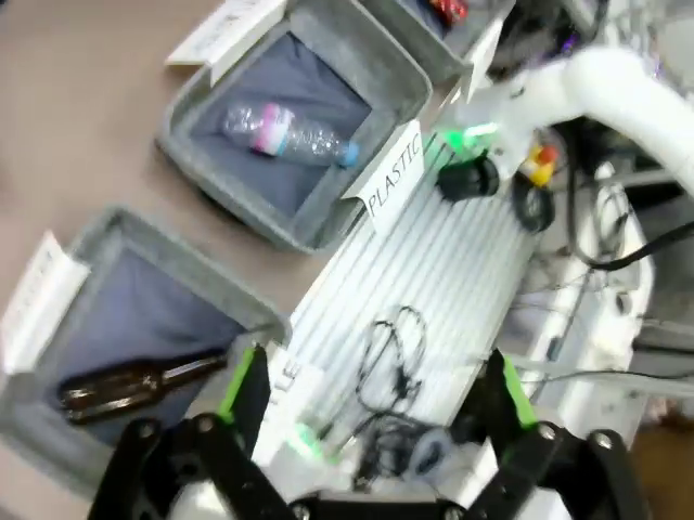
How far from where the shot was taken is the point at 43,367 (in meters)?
0.33

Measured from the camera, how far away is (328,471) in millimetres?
543

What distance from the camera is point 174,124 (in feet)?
1.16

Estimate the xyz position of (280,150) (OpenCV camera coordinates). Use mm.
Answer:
(-76, -132, 430)

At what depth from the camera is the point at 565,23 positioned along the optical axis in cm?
131.6

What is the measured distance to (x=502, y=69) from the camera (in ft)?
5.88

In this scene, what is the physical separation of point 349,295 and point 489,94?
0.49 meters

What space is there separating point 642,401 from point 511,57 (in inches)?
67.29

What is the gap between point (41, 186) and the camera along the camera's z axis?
337 mm

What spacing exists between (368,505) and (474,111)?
81.1 cm

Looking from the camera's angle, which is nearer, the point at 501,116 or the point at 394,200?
the point at 394,200

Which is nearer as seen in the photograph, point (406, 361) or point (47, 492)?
point (47, 492)

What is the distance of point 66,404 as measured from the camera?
0.31m

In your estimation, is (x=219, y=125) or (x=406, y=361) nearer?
(x=219, y=125)

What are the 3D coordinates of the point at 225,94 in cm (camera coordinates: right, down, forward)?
(-14.5, -20.3, 42.2)

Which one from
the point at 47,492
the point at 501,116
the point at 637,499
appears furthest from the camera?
the point at 501,116

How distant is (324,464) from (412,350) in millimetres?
292

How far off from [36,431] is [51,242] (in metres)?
0.21

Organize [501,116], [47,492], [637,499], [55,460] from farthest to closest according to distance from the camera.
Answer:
1. [501,116]
2. [47,492]
3. [55,460]
4. [637,499]

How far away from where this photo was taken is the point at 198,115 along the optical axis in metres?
0.41

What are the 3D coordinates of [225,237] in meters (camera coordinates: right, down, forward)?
(-0.143, -0.033, 0.444)

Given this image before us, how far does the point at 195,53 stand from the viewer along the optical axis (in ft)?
1.14

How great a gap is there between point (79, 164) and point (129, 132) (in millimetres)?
69
